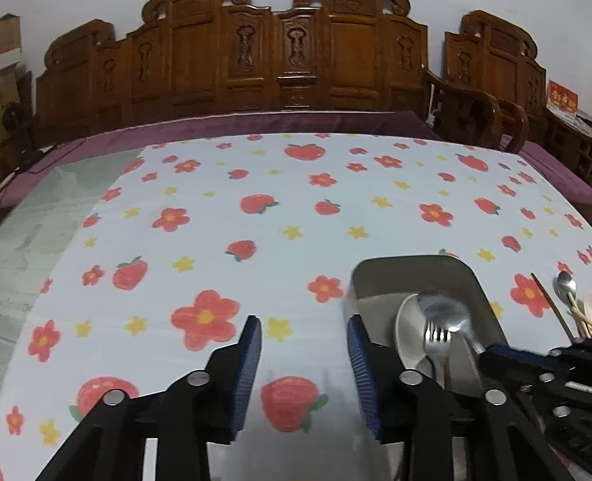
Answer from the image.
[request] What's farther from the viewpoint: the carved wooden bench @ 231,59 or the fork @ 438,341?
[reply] the carved wooden bench
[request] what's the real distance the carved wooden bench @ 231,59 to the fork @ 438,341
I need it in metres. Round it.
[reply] 1.28 m
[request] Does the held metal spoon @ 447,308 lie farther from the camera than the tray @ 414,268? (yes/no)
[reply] no
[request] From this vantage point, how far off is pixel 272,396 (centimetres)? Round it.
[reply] 21 cm
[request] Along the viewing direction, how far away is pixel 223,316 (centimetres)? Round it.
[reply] 27 cm
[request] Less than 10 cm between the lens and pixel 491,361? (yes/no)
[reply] no
